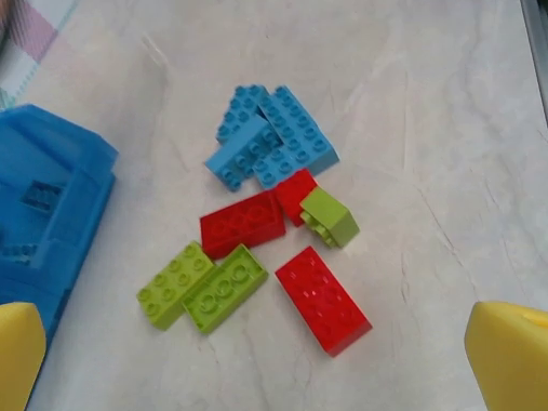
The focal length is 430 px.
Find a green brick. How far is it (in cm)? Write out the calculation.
Pixel: (325, 215)
Endpoints: (306, 196), (349, 239)
Size in the image = sqrt((349 - 306)^2 + (239 - 196)^2) = 61 px
Physical size ≈ 4.2 cm
Depth = focal length * physical size / size in the image = 430 * 4.2 / 61 = 29.6 cm
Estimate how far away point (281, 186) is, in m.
0.331
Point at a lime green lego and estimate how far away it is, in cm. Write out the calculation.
Pixel: (237, 278)
Endpoints: (194, 321), (255, 259)
Size in the image = sqrt((255 - 194)^2 + (321 - 259)^2) = 87 px
Physical size ≈ 6.3 cm
Depth = focal length * physical size / size in the image = 430 * 6.3 / 87 = 31.1 cm
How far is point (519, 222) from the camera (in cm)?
26.0
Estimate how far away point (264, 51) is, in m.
0.472
